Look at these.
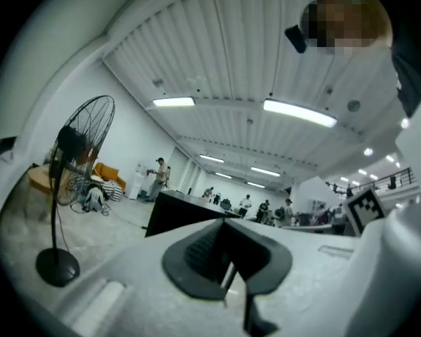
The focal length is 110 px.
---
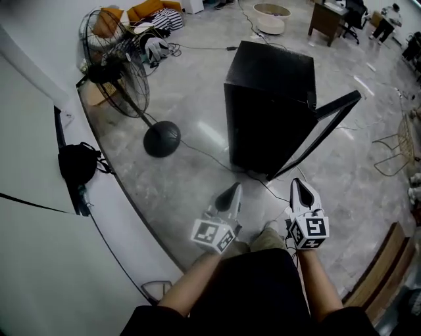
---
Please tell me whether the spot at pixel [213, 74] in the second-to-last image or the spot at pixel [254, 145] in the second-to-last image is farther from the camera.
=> the spot at pixel [254, 145] in the second-to-last image
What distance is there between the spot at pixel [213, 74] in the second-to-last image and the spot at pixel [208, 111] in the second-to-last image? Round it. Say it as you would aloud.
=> one hundred fifteen centimetres
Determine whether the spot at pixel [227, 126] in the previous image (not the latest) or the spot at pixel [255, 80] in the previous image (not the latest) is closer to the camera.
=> the spot at pixel [255, 80] in the previous image (not the latest)
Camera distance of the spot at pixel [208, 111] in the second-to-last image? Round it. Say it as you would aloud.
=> two hundred seventy-nine centimetres
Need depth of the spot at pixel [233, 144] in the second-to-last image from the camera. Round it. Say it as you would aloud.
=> four hundred eight centimetres
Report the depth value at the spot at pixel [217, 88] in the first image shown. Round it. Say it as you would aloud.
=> one hundred ninety-seven centimetres
